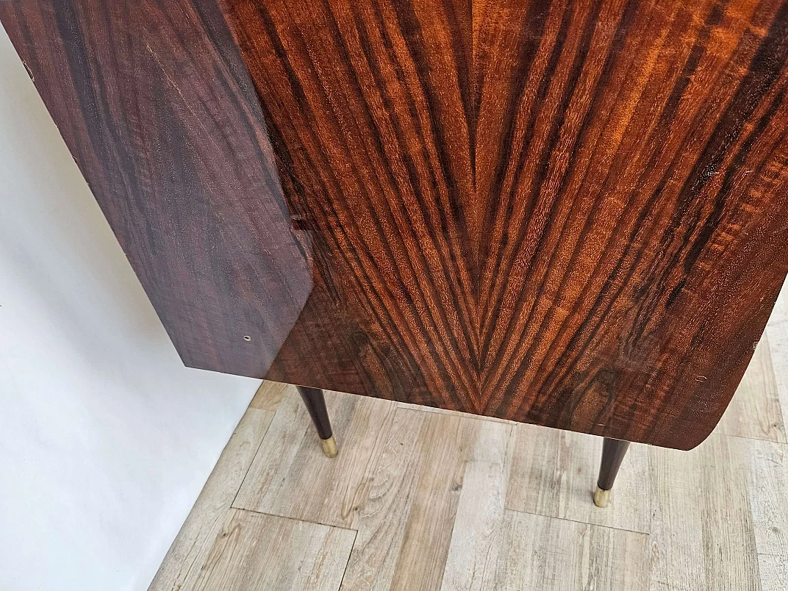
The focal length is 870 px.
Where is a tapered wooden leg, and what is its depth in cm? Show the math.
Location: (320, 418)
Edges: (308, 387), (334, 457)
Apparent size = √((334 - 308)² + (457 - 387)²) = 75 px
Real size ≈ 7.5 cm
Distance from the camera = focal length · real size / apparent size = 870 · 7.5 / 75 = 87.0 cm
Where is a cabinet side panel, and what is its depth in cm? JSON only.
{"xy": [173, 162], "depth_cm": 59.3}
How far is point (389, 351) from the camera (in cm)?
67.3
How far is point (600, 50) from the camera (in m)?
0.486
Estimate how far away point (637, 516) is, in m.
0.855
